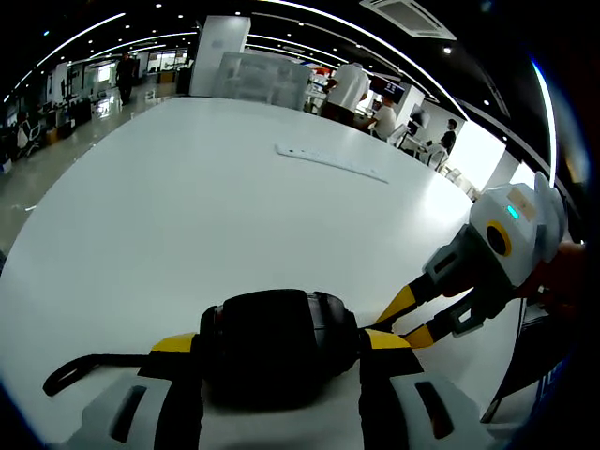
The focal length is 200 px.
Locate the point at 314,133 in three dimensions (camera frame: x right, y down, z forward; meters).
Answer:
(0.071, -0.286, 0.496)

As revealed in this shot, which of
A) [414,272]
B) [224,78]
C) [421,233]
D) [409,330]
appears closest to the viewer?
[409,330]

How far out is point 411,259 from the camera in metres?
0.241

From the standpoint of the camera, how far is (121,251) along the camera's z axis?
0.141 meters

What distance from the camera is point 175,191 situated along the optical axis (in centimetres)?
21.2

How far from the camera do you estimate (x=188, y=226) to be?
0.603 ft

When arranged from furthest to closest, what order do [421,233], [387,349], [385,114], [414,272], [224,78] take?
1. [385,114]
2. [224,78]
3. [421,233]
4. [414,272]
5. [387,349]

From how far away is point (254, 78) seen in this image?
0.795m

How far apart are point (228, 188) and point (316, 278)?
0.501ft

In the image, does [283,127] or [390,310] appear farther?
[283,127]

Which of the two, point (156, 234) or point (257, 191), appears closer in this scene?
point (156, 234)

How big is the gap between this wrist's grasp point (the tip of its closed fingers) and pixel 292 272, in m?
0.070

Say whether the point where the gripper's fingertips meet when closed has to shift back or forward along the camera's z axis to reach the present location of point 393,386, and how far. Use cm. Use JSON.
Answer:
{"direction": "back", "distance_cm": 6.5}

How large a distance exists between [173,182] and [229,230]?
11.4cm

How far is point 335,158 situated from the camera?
39.9 cm

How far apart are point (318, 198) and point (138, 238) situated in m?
0.230

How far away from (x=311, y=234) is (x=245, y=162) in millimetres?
164

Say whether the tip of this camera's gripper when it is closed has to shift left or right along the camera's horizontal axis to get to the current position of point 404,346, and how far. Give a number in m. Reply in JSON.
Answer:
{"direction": "right", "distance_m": 0.056}

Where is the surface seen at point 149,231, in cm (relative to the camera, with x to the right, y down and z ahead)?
(-14.0, -0.6, 16.6)

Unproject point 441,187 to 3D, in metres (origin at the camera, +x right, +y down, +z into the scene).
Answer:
(0.623, -0.205, 0.619)

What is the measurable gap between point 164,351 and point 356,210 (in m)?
0.280

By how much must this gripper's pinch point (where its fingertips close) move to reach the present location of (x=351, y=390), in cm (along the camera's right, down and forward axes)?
(4.5, 6.2, 0.1)

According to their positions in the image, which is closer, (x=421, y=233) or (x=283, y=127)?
(x=421, y=233)

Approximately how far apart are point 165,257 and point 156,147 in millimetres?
247

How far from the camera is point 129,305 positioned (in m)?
0.115

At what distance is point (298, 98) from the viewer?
912 mm

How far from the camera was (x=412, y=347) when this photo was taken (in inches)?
5.15
